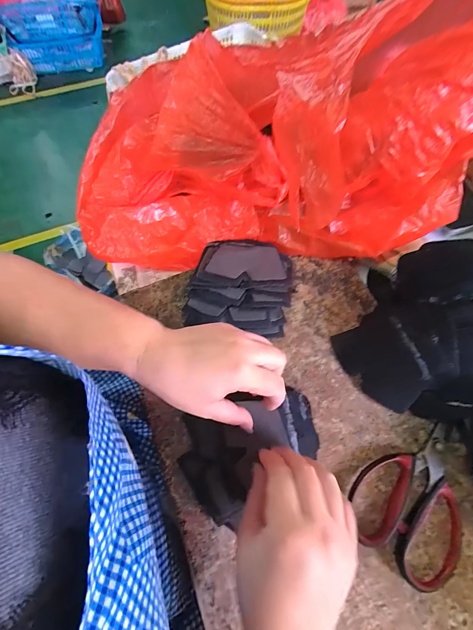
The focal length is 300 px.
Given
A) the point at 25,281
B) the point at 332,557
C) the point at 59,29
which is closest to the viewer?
the point at 332,557

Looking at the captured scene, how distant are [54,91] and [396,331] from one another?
1.97m

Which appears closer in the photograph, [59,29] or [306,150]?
[306,150]

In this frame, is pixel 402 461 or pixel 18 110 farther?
pixel 18 110

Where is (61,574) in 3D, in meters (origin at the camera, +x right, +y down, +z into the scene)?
(-0.083, 0.123, 0.142)

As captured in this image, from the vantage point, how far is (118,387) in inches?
16.25

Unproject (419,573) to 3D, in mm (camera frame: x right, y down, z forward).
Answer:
(161, 228, 266)

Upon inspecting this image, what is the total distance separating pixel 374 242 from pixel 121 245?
298 millimetres

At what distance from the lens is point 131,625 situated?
0.15 metres

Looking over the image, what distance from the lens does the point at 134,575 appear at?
0.543 ft

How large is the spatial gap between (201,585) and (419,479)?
225 millimetres

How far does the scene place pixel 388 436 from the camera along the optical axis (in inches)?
12.27

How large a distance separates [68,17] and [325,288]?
1705 mm

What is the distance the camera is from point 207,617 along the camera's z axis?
25.6 cm

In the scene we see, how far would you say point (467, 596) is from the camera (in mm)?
261

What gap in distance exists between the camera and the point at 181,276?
38.9 cm

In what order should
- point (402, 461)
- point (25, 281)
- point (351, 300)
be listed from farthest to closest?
point (351, 300), point (402, 461), point (25, 281)

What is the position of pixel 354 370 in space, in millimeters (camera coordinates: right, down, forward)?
(131, 62, 334)

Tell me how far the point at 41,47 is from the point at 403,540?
2060 mm

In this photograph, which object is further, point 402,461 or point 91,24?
point 91,24

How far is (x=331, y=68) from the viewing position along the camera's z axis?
9.48 inches

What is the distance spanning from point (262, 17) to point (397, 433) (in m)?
1.63

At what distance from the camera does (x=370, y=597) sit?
0.26 m
